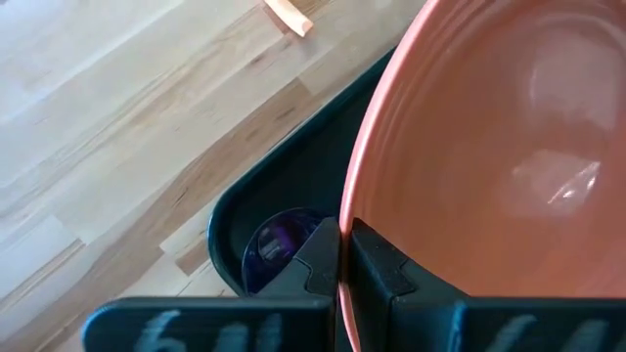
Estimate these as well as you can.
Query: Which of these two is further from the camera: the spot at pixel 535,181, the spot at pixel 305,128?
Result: spot at pixel 305,128
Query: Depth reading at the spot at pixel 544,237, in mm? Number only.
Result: 146
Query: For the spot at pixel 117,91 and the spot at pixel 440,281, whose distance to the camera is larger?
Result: spot at pixel 117,91
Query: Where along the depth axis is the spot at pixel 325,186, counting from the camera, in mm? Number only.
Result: 365
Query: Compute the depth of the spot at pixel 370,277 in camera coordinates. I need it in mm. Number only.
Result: 72
